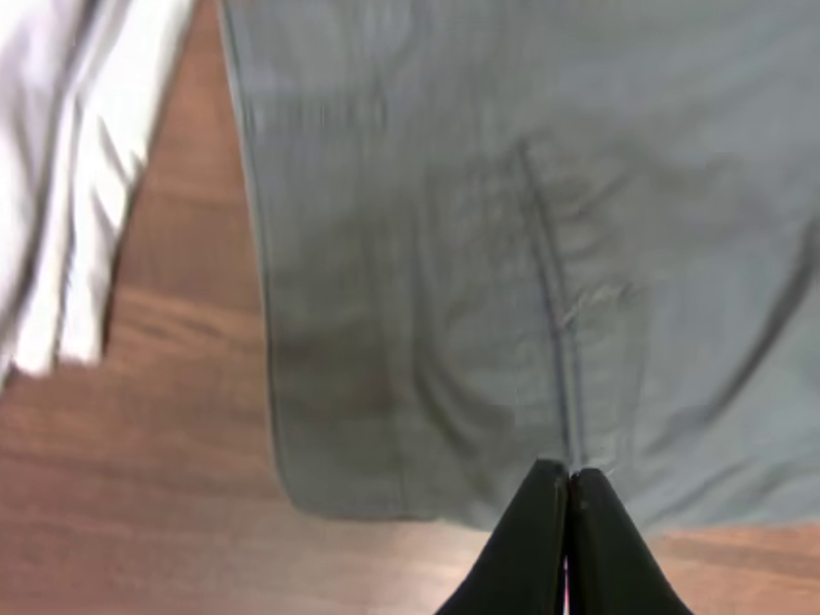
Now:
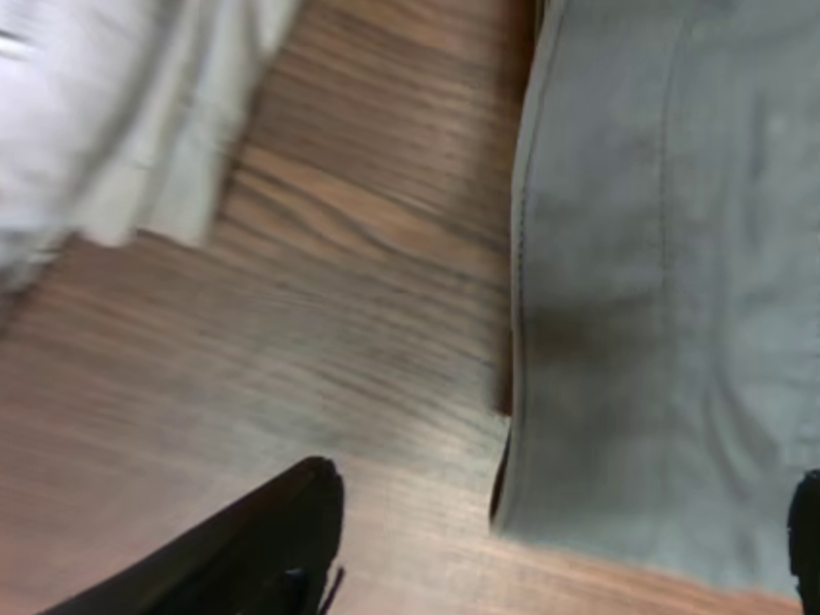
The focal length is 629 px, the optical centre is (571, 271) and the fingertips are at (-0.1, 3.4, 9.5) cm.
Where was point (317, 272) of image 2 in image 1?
[182, 366]
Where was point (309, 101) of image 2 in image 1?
[152, 252]
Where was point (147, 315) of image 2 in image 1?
[73, 421]
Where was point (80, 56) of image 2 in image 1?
out of view
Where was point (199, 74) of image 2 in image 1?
[71, 249]
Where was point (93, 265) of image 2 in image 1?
[32, 392]
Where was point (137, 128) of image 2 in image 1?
[36, 289]
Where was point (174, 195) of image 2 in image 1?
[72, 331]
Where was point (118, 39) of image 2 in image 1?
[7, 237]
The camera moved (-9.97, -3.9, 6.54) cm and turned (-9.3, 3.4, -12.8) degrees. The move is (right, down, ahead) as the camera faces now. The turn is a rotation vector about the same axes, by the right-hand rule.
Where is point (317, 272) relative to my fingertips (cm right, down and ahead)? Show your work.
In image 1: (182, 366)
Lens distortion: small
Without the rotation = (182, 366) rotated by (9.3, -3.4, 12.8) degrees = (128, 170)
Disparity in x = 128 − 317 = -189 px
Pixels from centre = 128 − 571 = -443 px
Depth = (focal length × move right − pixels from centre × move ahead) / disparity = (629 × (-9.97) − (-443) × 6.54) / (-189) = (-6271.13 − (-2897.22)) / (-189) = -3373.91 / (-189) = 17.9 cm
Right of the camera = (x − centre x) × depth / focal length = (317 − 571) × 17.9 / 629 = -7.2 cm
Down from the camera = (y − centre y) × depth / focal length = (272 − 271) × 17.9 / 629 = 0.0 cm
From the fingertips = (right, down, depth) − fingertips = (-7.2, 0.0, 17.9) − (-0.1, 3.4, 9.5) = (-7.1, -3.4, 8.4) cm
Between the fingers? no
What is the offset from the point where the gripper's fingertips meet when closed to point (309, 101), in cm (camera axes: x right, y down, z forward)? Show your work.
In image 1: (152, 252)
Lens distortion: small
Without the rotation = (152, 252) rotated by (9.3, -3.4, 12.8) degrees = (109, 41)
Disparity in x = 109 − 309 = -200 px
Pixels from centre = 109 − 571 = -462 px
Depth = (focal length × move right − pixels from centre × move ahead) / disparity = (629 × (-9.97) − (-462) × 6.54) / (-200) = (-6271.13 − (-3021.48)) / (-200) = -3249.65 / (-200) = 16.2 cm
Right of the camera = (x − centre x) × depth / focal length = (309 − 571) × 16.2 / 629 = -6.7 cm
Down from the camera = (y − centre y) × depth / focal length = (101 − 271) × 16.2 / 629 = -4.4 cm
From the fingertips = (right, down, depth) − fingertips = (-6.7, -4.4, 16.2) − (-0.1, 3.4, 9.5) = (-6.6, -7.8, 6.7) cm
Between the fingers? no
